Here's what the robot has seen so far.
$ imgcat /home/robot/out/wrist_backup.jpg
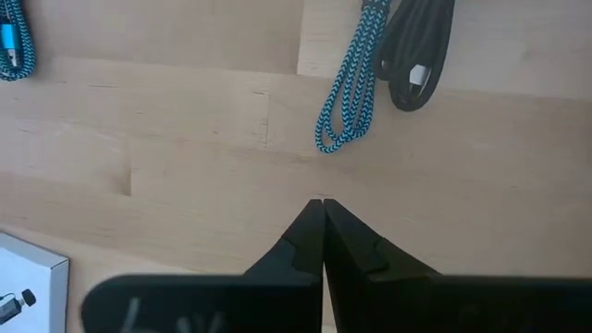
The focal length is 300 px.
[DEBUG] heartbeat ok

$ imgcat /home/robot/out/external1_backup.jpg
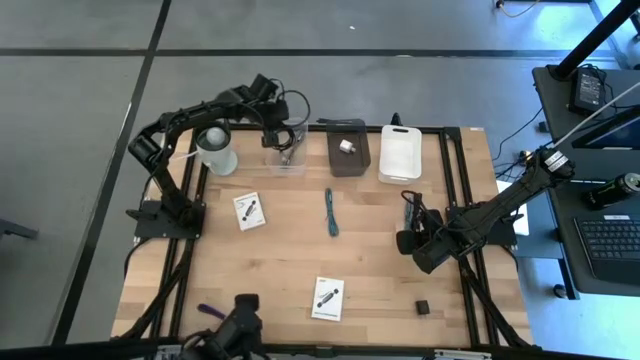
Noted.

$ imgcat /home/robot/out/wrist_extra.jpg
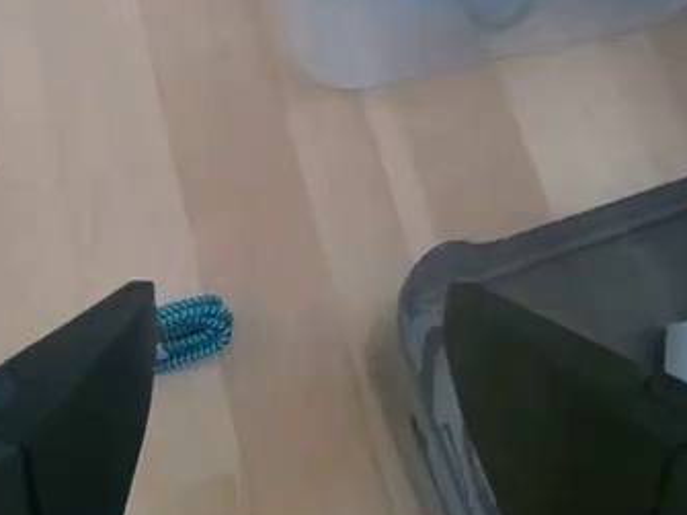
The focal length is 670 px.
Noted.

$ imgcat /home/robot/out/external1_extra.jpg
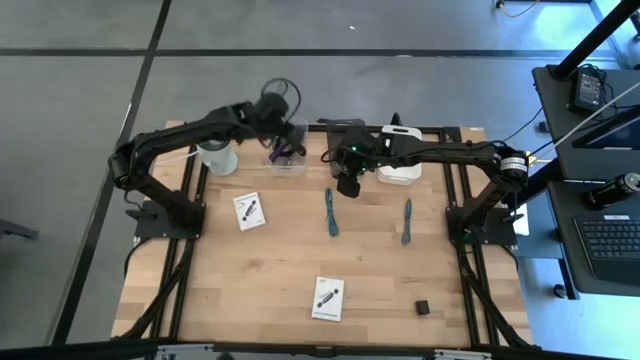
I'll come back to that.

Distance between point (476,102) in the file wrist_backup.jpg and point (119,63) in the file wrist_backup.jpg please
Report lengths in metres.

~0.22 metres

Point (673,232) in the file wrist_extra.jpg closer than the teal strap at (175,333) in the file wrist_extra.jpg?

no

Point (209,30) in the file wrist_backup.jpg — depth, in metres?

Maybe 0.18 metres.

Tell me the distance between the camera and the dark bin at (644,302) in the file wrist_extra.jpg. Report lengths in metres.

0.28 metres, roughly.

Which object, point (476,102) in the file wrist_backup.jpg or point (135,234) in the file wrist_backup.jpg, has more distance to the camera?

Point (135,234) in the file wrist_backup.jpg is further away.

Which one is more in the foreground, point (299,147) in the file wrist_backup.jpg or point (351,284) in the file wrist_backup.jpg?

The closer one is point (351,284) in the file wrist_backup.jpg.

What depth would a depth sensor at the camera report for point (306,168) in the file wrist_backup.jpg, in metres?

The camera is 0.18 metres from point (306,168) in the file wrist_backup.jpg.

